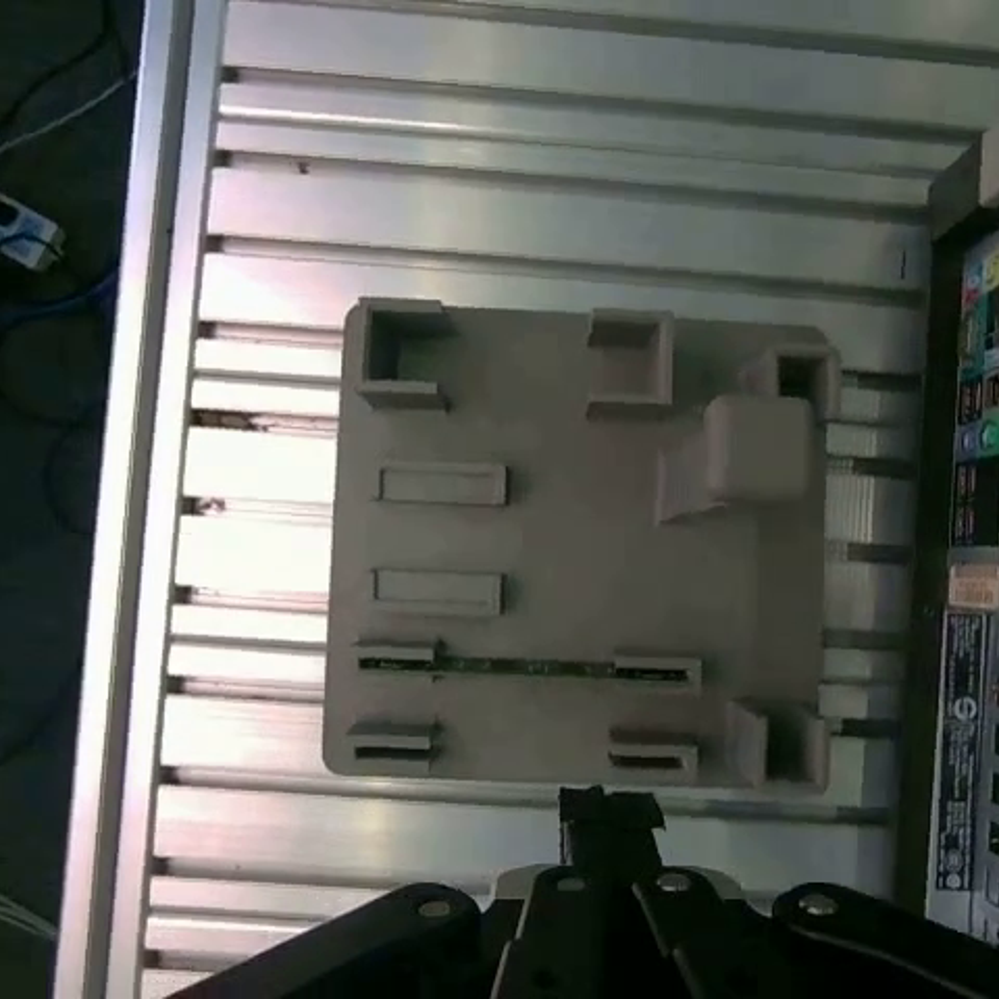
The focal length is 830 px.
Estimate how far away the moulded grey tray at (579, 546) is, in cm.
36.5
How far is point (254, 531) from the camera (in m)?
0.366
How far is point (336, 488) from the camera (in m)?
0.360
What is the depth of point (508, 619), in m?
0.358
